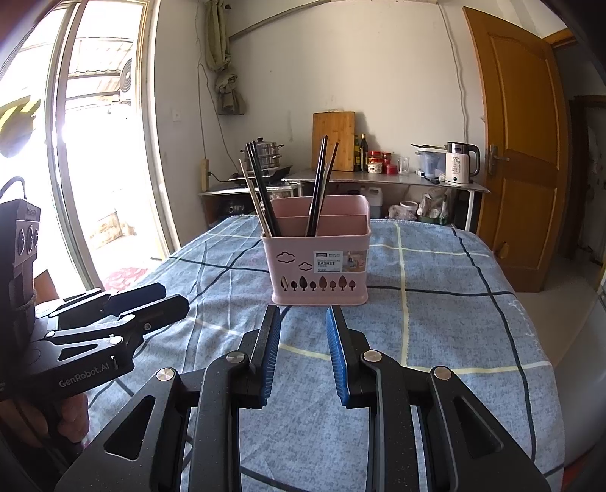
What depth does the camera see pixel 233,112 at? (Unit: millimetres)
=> 1544 millimetres
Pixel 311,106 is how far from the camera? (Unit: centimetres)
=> 144.9 centimetres
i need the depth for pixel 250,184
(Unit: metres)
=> 0.303 metres
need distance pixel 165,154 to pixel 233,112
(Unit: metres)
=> 0.702 metres
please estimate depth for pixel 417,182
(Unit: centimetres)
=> 106.5 centimetres
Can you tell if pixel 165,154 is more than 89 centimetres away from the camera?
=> Yes
